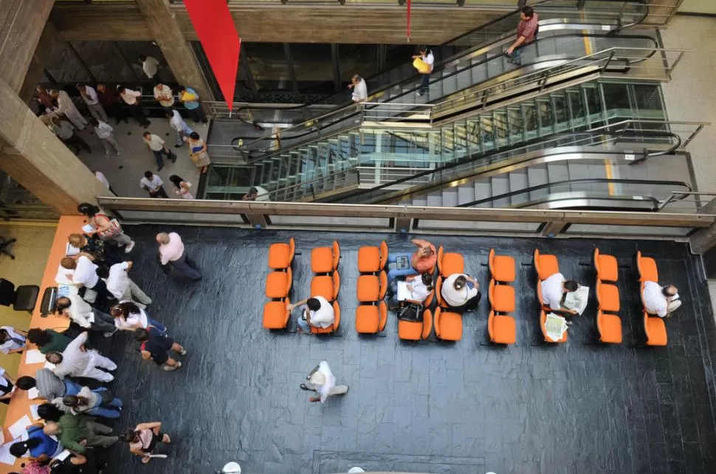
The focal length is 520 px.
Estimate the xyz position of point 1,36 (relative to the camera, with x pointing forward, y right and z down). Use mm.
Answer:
(7352, -5024, -2832)

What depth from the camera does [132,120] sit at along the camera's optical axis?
12797 mm

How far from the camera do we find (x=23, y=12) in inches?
306

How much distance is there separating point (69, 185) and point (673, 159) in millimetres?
10208

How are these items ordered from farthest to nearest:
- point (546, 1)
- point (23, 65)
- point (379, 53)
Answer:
point (379, 53) > point (546, 1) > point (23, 65)

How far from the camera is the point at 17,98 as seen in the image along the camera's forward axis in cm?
733

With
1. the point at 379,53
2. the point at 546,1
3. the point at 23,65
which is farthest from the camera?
the point at 379,53

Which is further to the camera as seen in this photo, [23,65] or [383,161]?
[383,161]

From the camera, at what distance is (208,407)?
8055mm

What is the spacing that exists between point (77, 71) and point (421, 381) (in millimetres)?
11599

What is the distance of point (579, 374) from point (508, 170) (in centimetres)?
375

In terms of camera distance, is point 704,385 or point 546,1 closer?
point 704,385

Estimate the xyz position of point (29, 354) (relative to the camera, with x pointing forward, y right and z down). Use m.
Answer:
(8.35, -5.27, 1.88)

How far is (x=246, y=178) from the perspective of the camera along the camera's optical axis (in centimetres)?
1238

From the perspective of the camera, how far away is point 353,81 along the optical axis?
34.7 feet

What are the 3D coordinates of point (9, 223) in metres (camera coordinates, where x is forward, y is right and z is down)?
(11.28, -7.53, -0.29)

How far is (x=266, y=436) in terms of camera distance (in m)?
7.84

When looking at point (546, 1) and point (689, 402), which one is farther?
point (546, 1)

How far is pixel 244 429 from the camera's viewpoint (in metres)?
7.89

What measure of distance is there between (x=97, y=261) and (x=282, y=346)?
3464 mm

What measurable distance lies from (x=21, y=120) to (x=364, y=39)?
6.83 meters

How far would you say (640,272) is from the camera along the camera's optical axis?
8227 millimetres

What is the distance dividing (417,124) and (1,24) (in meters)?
6.91
